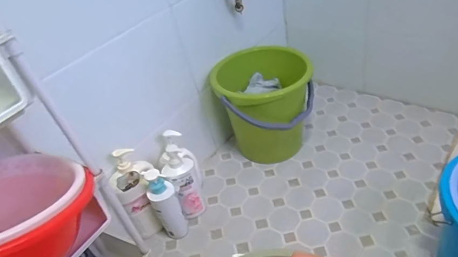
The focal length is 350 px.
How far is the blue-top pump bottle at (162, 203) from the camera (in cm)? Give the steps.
Edges: (151, 168), (178, 238)
Real size ~ 21.2 cm
Size in the image = sqrt((178 - 151)**2 + (238 - 168)**2) = 75 px
Depth = focal length * real size / size in the image = 350 * 21.2 / 75 = 98.9 cm
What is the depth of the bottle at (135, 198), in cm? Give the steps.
Edges: (131, 148), (143, 238)
Real size ~ 25.3 cm
Size in the image = sqrt((143 - 131)**2 + (238 - 148)**2) = 91 px
Depth = focal length * real size / size in the image = 350 * 25.3 / 91 = 97.3 cm
